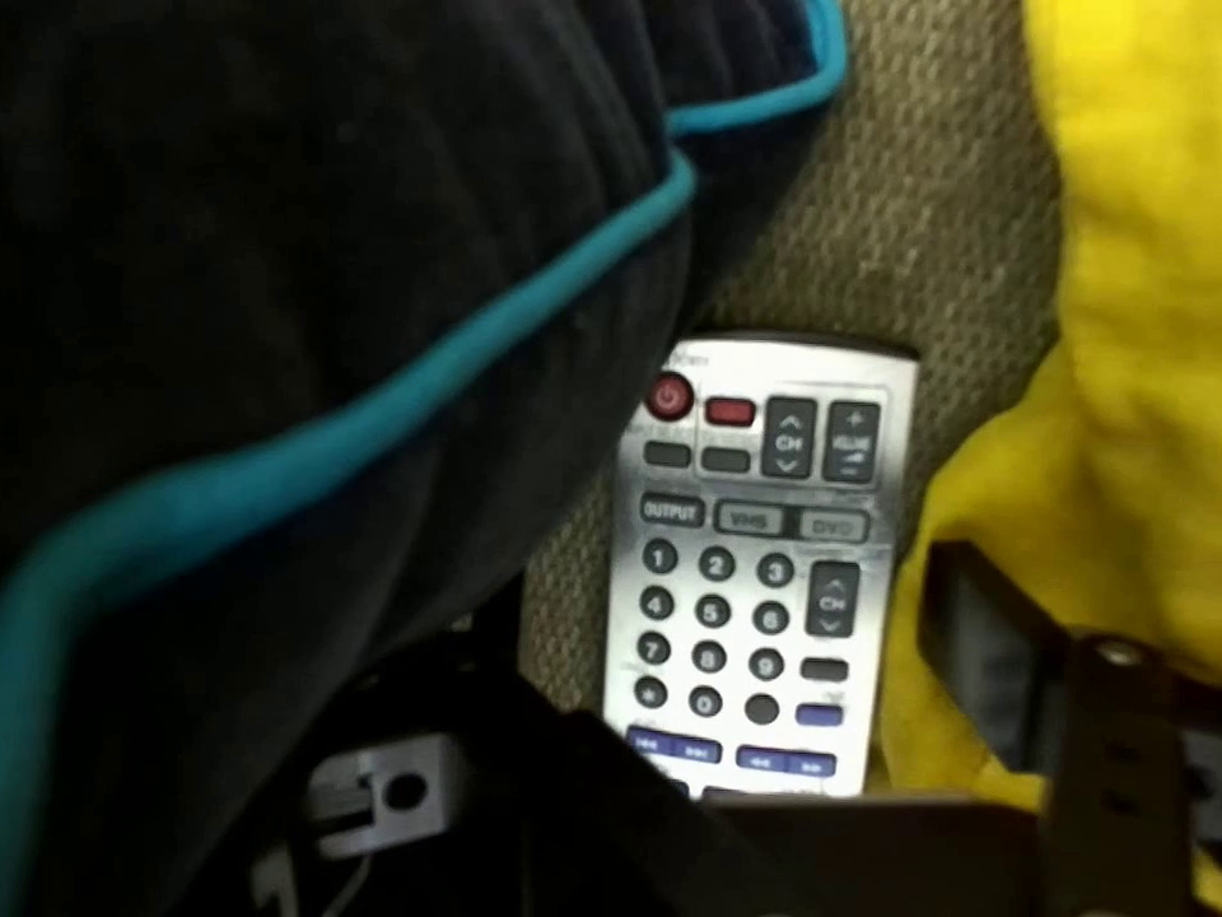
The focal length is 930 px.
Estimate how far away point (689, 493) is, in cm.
17.6
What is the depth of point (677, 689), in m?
0.18
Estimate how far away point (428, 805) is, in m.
0.12
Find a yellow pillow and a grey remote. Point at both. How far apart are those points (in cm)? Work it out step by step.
Yellow pillow: at (1158, 492), depth ≈ 12.8 cm
Grey remote: at (763, 447), depth ≈ 17.0 cm
Gap in the image plane ≈ 4.5 cm
Depth gap = 17.0 − 12.8 = 4.2 cm
Total distance = √(gap in the image plane² + depth gap²) = √(4.5² + 4.2²) = 6.2 cm
